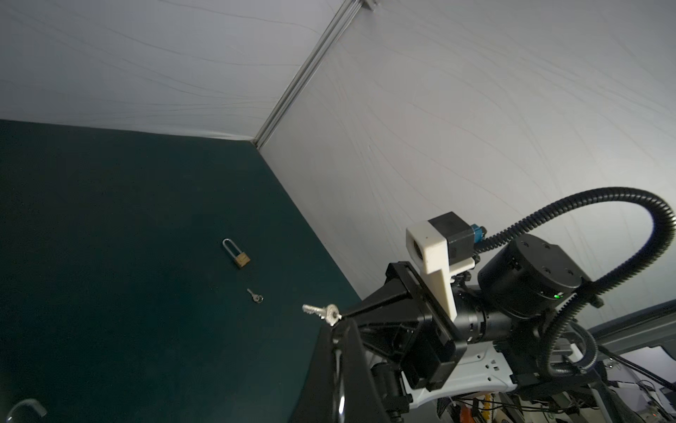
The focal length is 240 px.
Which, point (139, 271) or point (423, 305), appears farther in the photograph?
point (139, 271)

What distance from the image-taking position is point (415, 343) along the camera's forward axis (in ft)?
0.717

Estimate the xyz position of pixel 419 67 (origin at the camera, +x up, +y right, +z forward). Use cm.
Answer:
(34.4, 23.4, 64.7)

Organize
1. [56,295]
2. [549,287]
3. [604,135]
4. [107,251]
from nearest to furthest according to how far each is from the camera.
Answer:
[549,287] < [56,295] < [107,251] < [604,135]

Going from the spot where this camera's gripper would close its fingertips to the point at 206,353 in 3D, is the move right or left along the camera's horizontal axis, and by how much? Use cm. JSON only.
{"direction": "left", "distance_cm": 21.4}

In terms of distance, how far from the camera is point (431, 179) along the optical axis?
668 mm

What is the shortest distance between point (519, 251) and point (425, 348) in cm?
12.0

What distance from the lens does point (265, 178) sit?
31.54 inches

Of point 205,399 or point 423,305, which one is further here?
point 205,399

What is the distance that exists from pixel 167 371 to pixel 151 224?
0.248m

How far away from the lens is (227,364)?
41.1cm

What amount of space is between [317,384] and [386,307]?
0.563 ft

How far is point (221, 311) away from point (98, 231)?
0.243 m

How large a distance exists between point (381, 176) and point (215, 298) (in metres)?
0.528

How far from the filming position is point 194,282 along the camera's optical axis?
0.453 m

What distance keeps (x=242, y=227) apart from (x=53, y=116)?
400mm

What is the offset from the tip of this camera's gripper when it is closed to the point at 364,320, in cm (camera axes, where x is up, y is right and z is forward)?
(-4.8, 2.8, 12.0)

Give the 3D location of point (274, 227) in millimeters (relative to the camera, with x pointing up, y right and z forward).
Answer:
(-67, -172, 691)

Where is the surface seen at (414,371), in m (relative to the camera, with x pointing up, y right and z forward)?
(-0.145, 0.075, 0.218)

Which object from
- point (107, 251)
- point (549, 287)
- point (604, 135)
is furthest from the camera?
point (604, 135)

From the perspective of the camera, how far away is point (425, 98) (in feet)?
2.129

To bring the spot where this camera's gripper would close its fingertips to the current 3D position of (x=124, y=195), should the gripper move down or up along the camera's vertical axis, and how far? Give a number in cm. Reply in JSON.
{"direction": "up", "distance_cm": 6.3}

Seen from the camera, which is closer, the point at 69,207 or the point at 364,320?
the point at 364,320

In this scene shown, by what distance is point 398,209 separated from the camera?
72.4 cm

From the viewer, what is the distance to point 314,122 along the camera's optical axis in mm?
815

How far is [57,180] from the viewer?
40.1cm

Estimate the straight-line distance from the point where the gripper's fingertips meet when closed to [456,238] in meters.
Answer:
0.132
